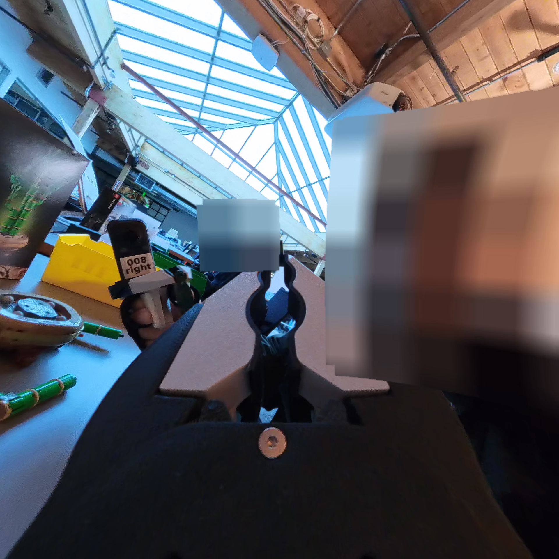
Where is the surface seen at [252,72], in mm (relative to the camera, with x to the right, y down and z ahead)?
(-545, -4232, 4798)

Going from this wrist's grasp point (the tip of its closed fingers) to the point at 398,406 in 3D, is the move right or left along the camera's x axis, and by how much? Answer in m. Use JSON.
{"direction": "right", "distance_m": 0.031}

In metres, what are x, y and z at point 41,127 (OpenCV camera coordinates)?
(-0.374, -0.238, 0.368)

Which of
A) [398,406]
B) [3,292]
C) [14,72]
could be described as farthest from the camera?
[14,72]

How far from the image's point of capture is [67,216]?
1.225 metres

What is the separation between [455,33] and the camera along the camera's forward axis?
1.715 meters

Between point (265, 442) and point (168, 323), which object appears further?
point (168, 323)

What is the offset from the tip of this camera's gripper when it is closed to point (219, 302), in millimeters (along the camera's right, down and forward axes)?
(-24, 24, -57)

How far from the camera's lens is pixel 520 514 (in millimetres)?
197

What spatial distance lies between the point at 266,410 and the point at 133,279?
387 mm

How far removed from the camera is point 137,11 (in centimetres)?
416.0

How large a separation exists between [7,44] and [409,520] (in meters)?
7.738

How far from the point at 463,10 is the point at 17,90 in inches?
309.55

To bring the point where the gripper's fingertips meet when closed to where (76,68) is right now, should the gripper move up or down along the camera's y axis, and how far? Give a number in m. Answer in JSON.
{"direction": "up", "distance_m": 4.254}

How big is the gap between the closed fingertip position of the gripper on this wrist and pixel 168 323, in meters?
0.201

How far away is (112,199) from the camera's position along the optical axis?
3.765 feet

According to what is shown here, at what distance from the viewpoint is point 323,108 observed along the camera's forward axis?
250.0 cm

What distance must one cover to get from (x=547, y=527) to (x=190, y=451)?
312 millimetres

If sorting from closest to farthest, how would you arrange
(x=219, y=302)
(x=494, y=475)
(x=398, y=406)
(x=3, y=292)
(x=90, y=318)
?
(x=398, y=406), (x=219, y=302), (x=494, y=475), (x=3, y=292), (x=90, y=318)

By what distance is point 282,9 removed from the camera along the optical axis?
2051 mm

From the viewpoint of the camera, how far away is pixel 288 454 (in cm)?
4.9

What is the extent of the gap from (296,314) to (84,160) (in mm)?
567

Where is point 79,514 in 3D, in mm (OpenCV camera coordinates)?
(-35, 41, 41)

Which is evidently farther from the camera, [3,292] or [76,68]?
[76,68]

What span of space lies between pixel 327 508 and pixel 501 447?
1.023 ft

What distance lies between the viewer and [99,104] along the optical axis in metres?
4.956
